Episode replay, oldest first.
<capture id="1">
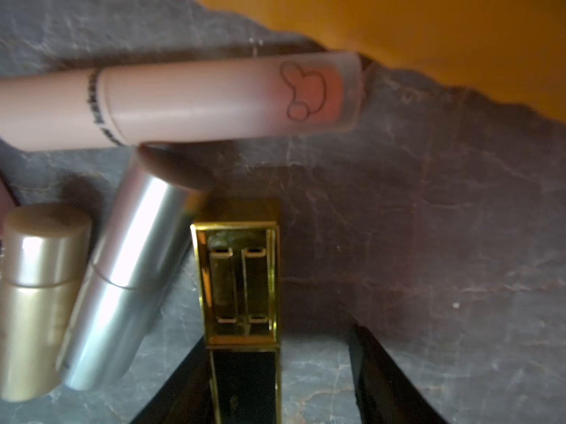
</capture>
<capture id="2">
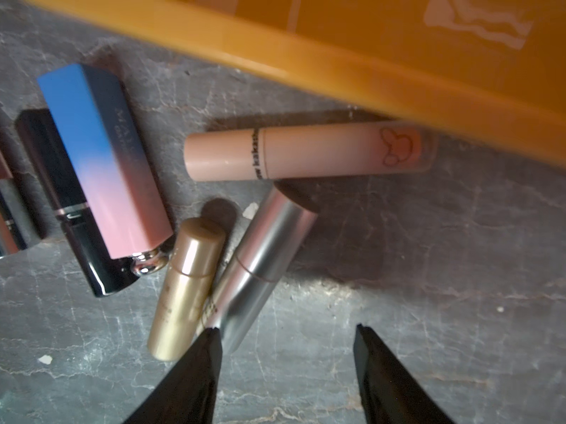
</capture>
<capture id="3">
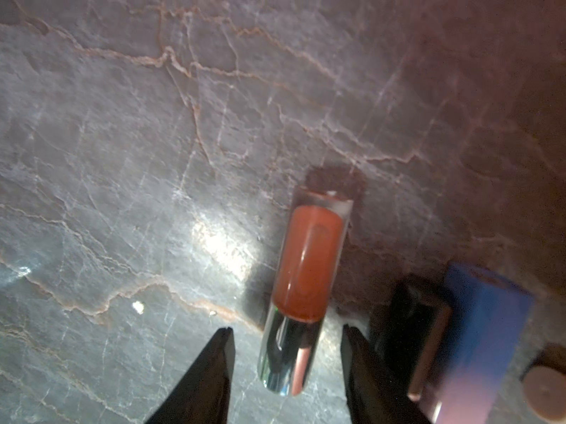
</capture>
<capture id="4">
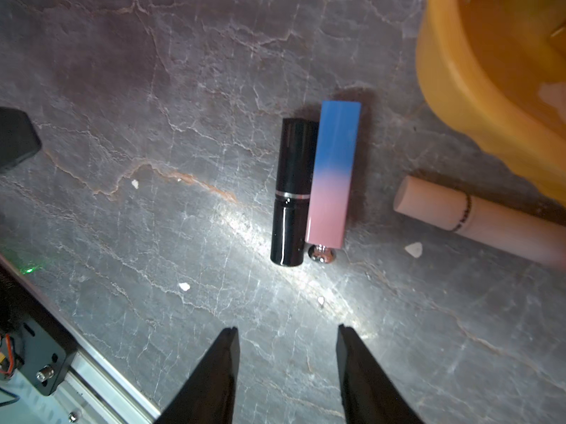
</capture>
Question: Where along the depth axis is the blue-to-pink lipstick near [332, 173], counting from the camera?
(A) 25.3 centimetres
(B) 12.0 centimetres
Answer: B

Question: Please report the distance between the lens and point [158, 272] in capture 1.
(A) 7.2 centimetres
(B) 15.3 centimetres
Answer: A

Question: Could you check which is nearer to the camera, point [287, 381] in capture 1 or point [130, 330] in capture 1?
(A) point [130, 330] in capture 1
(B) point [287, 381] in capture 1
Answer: A

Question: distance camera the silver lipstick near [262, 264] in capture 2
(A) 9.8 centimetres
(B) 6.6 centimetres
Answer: A

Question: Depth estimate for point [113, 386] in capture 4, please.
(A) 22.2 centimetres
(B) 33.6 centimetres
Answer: A

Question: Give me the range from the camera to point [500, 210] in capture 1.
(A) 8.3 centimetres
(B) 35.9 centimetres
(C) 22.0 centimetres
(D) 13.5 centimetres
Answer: A

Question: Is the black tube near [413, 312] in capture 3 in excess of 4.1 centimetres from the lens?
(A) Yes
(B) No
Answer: A

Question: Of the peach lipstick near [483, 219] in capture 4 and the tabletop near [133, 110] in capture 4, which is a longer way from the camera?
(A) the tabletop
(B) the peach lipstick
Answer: A

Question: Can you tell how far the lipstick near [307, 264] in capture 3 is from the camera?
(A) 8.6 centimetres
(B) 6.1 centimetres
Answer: A

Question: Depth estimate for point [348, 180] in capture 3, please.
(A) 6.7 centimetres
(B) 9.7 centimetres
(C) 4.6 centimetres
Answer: B

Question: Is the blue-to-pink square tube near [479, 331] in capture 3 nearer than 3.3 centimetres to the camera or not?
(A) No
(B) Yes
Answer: A

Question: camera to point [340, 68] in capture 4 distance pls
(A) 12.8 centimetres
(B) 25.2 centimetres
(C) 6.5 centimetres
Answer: A

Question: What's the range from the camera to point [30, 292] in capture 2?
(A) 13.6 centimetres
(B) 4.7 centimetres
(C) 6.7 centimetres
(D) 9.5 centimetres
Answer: A

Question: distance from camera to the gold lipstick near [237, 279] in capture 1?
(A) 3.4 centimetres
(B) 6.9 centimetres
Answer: B

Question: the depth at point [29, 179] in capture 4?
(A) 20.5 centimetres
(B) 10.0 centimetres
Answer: A

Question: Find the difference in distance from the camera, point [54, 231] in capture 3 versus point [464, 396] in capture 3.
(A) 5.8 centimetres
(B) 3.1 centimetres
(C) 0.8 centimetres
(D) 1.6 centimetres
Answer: B

